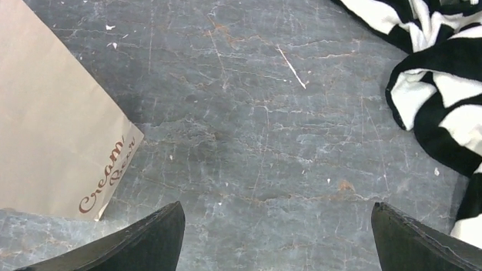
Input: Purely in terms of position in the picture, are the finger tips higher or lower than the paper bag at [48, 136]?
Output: lower
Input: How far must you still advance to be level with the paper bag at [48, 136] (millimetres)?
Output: 85 millimetres
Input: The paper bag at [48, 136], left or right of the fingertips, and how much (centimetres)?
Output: left 16.3 centimetres
